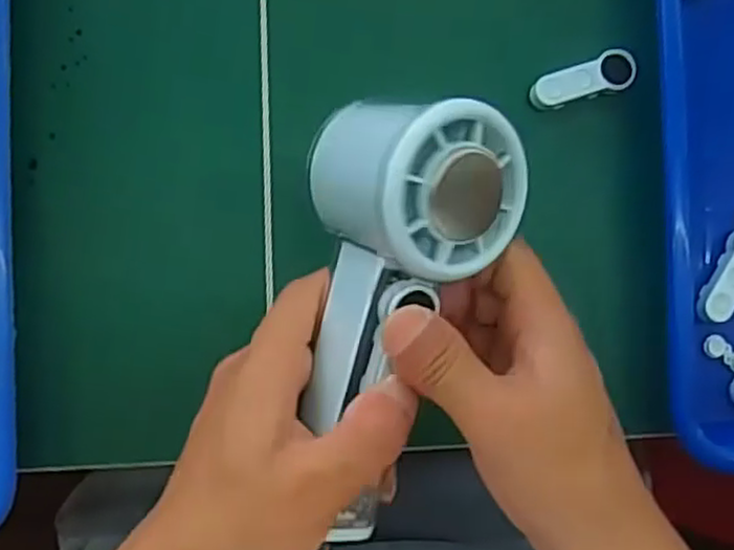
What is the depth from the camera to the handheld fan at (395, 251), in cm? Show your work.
Opposite edges: (343, 106), (331, 428)
True size across the line of sight ≈ 11.4 cm
Size in the image = sqrt((343 - 331)^2 + (428 - 106)^2) = 322 px
Focal length ≈ 760 px
Distance from the camera = focal length * true size / size in the image = 760 * 11.4 / 322 = 26.9 cm
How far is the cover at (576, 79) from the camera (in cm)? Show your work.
Opposite edges: (530, 104), (636, 62)
True size across the line of sight ≈ 5.3 cm
Size in the image = sqrt((636 - 530)^2 + (104 - 62)^2) = 114 px
Distance from the camera = focal length * true size / size in the image = 760 * 5.3 / 114 = 35.3 cm
